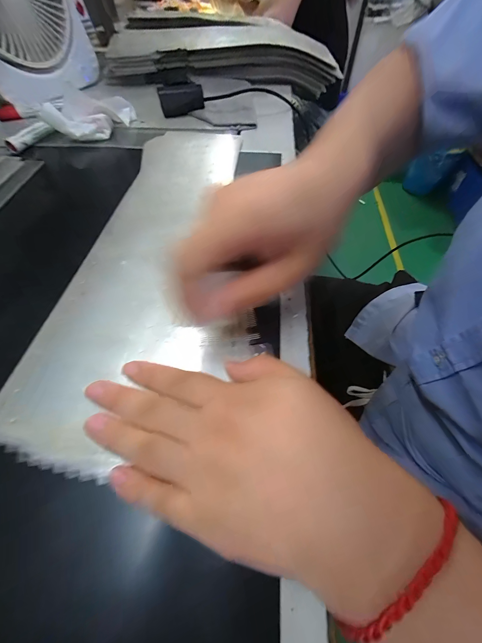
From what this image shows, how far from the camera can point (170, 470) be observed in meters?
0.130

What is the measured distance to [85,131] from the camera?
0.365 meters

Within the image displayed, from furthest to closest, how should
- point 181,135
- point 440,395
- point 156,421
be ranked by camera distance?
point 181,135 > point 440,395 > point 156,421

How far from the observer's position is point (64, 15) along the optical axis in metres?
0.429

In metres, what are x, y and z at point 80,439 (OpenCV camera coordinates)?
(-0.098, 0.074, 0.157)

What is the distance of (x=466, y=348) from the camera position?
187mm

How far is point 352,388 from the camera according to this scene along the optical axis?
356 millimetres

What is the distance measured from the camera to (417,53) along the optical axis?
0.211 metres

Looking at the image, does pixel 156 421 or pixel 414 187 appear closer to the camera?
pixel 156 421

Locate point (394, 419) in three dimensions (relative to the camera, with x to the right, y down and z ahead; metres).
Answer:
(0.197, 0.127, 0.301)

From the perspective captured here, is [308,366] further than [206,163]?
No

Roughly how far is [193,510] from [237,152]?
0.405 metres

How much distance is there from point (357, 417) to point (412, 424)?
0.238 feet

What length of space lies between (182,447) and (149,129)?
0.467 meters

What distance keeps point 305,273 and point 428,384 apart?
0.631 feet

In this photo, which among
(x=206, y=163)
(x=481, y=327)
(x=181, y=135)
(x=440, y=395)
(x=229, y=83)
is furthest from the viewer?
(x=229, y=83)

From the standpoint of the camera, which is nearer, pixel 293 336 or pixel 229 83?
pixel 293 336

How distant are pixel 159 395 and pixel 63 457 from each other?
0.068m

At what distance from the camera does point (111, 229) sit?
10.33 inches

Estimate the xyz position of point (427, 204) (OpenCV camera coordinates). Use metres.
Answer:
(0.315, -0.195, 0.403)

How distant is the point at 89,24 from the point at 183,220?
79.5 centimetres

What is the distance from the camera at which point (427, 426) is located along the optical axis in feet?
0.895

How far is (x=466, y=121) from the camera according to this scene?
0.204m
